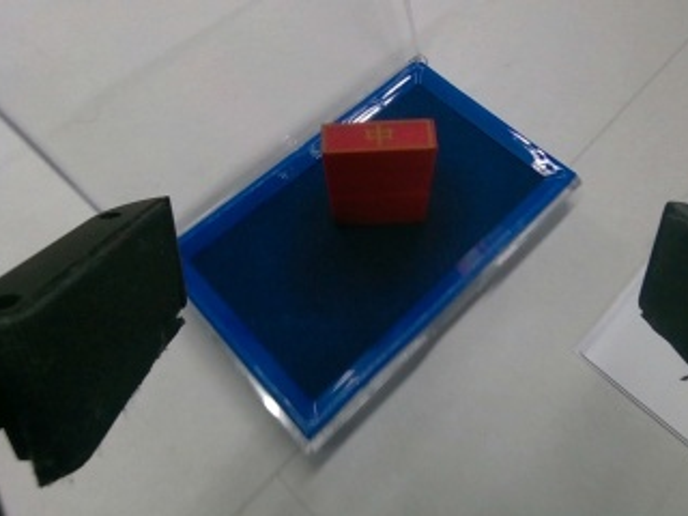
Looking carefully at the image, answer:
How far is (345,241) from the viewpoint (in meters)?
0.166

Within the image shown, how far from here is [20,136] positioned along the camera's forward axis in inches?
8.57

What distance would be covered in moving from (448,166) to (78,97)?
6.87 inches

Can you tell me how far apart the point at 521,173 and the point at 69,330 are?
15.5cm

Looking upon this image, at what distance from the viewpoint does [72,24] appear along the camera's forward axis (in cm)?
24.7

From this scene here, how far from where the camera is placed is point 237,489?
14.9 centimetres

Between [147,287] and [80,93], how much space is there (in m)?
0.190

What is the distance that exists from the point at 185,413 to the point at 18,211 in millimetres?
114

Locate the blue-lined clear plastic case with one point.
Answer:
(248,231)

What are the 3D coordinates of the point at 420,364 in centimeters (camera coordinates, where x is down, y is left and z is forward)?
(3.7, -2.7, 16.0)

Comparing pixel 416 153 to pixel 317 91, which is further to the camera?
pixel 317 91

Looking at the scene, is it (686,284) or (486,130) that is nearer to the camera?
(686,284)

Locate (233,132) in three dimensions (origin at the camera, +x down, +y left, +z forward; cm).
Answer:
(-5.5, 4.8, 21.0)

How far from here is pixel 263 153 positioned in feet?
0.669

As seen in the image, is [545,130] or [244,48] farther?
[244,48]

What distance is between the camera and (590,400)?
0.150 meters

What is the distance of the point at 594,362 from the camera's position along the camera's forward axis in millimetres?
154

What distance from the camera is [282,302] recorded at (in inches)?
6.24
